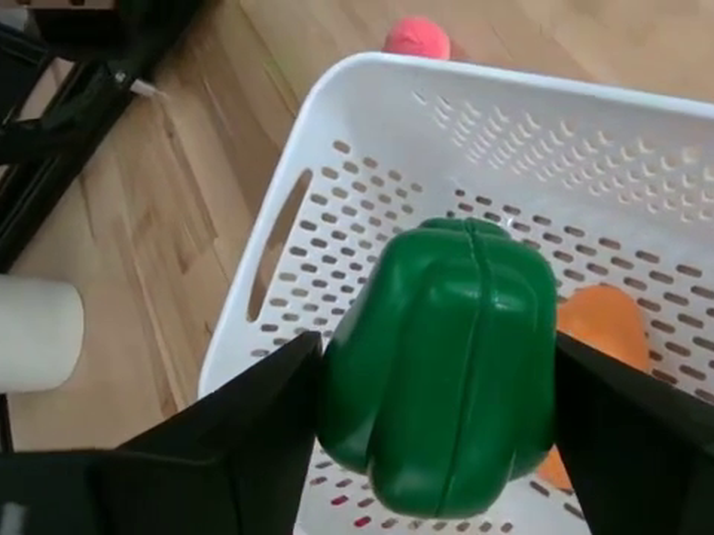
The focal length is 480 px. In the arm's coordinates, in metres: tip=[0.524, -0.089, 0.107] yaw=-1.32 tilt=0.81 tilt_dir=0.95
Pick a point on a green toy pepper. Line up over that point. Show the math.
Green toy pepper: pixel (441, 366)
Where the gripper would land: (436, 349)
Offset right in the picture ≈ 0.014 m
Offset up in the picture ≈ -0.005 m
Picture right, in the arm's axes = (cos(yaw), sin(yaw)) = (cos(-1.32), sin(-1.32)) = (0.248, -0.969)
Picture up, in the arm's axes = (-sin(yaw), cos(yaw)) = (0.969, 0.248)
Move = offset right × picture right + offset up × picture up = 0.014 × (0.248, -0.969) + (-0.005) × (0.969, 0.248) = (-0.001, -0.015) m
Target = tip + move = (0.524, -0.089) + (-0.001, -0.015) = (0.523, -0.104) m
Length of the move = √((-0.001)² + (-0.015)²) = 0.015 m
Already lined up (within 0.02 m)? 0.015 < 0.02, so yes
